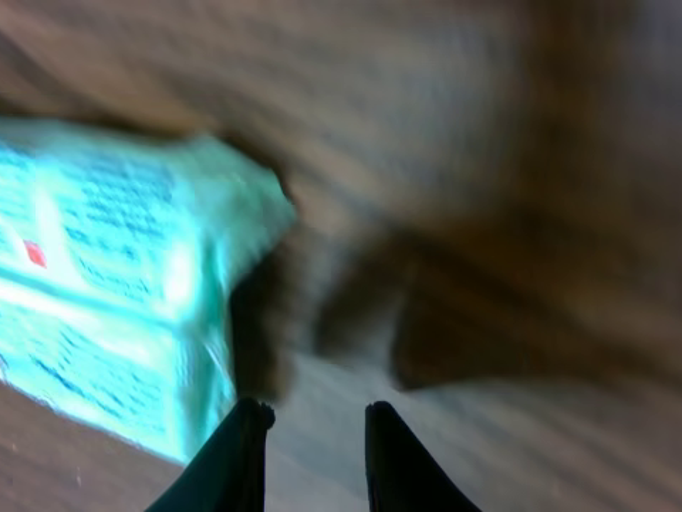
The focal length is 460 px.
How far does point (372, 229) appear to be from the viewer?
89 mm

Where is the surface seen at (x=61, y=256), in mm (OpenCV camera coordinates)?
(-52, 0, 83)

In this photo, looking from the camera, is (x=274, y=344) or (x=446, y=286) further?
(x=274, y=344)

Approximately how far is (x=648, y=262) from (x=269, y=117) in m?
0.070

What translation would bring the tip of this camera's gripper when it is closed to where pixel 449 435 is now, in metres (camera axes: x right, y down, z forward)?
(0.027, 0.006, 0.009)

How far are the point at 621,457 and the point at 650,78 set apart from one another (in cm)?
7.1

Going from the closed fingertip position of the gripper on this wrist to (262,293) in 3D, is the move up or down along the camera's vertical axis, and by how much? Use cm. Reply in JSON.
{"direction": "up", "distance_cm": 2.6}

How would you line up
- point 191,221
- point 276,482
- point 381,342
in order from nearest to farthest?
point 191,221 → point 381,342 → point 276,482

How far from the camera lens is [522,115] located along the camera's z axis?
0.073 meters

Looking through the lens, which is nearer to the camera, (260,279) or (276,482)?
(260,279)

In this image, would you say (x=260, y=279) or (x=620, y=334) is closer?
(x=620, y=334)

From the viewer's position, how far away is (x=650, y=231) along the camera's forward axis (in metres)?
0.074

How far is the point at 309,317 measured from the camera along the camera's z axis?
4.06 inches

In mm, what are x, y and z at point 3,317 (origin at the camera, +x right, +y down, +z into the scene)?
(-74, 14, 99)

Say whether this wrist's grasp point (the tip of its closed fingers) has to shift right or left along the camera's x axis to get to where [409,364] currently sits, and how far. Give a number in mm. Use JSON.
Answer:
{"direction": "right", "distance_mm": 18}

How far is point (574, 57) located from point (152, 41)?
7.5 centimetres

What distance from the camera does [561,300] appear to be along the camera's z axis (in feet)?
0.273

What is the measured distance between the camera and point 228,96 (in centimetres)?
8.8

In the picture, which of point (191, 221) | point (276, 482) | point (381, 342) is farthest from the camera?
point (276, 482)

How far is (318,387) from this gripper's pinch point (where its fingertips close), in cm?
1.6

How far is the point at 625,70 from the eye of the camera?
0.067m

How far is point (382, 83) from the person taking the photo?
0.256ft

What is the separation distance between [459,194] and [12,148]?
0.081m

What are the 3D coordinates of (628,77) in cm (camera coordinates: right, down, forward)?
(4.1, -2.6, 6.7)

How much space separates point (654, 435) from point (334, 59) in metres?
0.091

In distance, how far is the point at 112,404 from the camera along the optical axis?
9.6cm

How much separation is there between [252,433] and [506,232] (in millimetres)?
56
